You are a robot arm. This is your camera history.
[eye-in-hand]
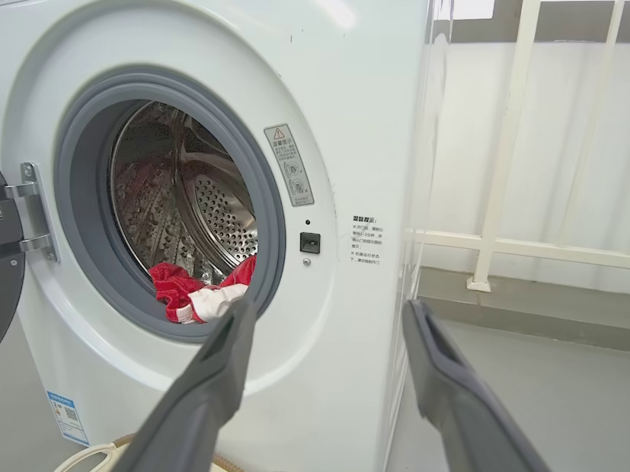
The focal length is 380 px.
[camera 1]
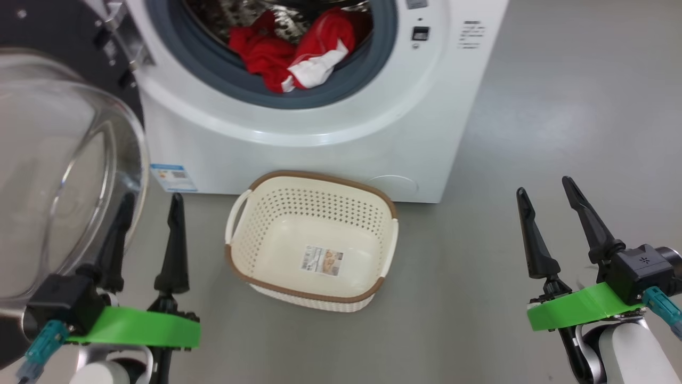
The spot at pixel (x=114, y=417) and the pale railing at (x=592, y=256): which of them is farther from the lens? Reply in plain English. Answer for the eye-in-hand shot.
Comparing how far the spot at pixel (x=114, y=417) and the pale railing at (x=592, y=256) are from the camera, the farther is the pale railing at (x=592, y=256).
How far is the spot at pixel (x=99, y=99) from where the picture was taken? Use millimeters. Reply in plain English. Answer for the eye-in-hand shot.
From where the picture was taken, the spot at pixel (x=99, y=99) is about 421 millimetres away.
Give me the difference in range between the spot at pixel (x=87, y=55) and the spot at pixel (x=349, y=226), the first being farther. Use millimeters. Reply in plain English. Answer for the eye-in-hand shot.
Taking the spot at pixel (x=349, y=226) as the reference, the spot at pixel (x=87, y=55) is farther away by 55 millimetres.
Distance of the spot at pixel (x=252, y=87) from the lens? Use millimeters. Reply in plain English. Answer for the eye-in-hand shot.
The spot at pixel (x=252, y=87) appears at a camera distance of 361 millimetres.
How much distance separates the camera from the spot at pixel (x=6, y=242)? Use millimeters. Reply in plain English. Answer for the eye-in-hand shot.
The spot at pixel (x=6, y=242) appears at a camera distance of 475 millimetres.
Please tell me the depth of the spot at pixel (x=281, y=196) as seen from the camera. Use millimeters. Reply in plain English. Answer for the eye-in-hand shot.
The spot at pixel (x=281, y=196) sits 389 millimetres from the camera.
